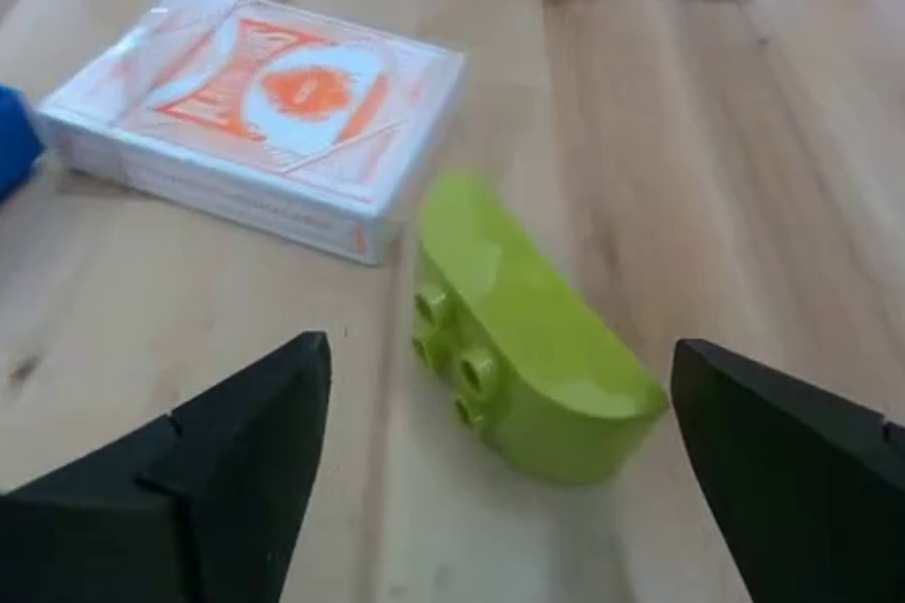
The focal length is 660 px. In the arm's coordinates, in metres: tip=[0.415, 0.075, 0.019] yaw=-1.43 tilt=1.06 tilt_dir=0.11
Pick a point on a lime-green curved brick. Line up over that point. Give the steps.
Lime-green curved brick: pixel (527, 353)
Spot straight below the gripper: (503, 374)
Gap right in the image ~ 0.004 m
Gap up in the image ~ 0.001 m
Image right, in the arm's axes = (cos(yaw), sin(yaw)) = (cos(-1.43), sin(-1.43)) = (0.140, -0.990)
Image up, in the arm's axes = (-sin(yaw), cos(yaw)) = (0.990, 0.140)
Move = gap right * image right + gap up * image up = 0.004 * (0.140, -0.990) + 0.001 * (0.990, 0.140) = (0.002, -0.004) m
New position = tip + move = (0.415, 0.075) + (0.002, -0.004) = (0.417, 0.071) m
Length of the move = sqrt(0.002**2 + (-0.004)**2) = 0.004 m
Already lined up (within 0.02 m)? 0.004 < 0.02, so yes
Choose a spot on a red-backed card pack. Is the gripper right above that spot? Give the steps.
Red-backed card pack: pixel (256, 111)
Spot straight below the gripper: (503, 374)
Gap right in the image ~ -0.057 m
Gap up in the image ~ 0.077 m
Image right, in the arm's axes = (cos(yaw), sin(yaw)) = (cos(-1.43), sin(-1.43)) = (0.140, -0.990)
Image up, in the arm's axes = (-sin(yaw), cos(yaw)) = (0.990, 0.140)
Move = gap right * image right + gap up * image up = -0.057 * (0.140, -0.990) + 0.077 * (0.990, 0.140) = (0.068, 0.067) m
New position = tip + move = (0.415, 0.075) + (0.068, 0.067) = (0.483, 0.142) m
Length of the move = sqrt(0.068**2 + 0.067**2) = 0.095 m
Lined up (within 0.02 m)? 0.095 >= 0.02, so no
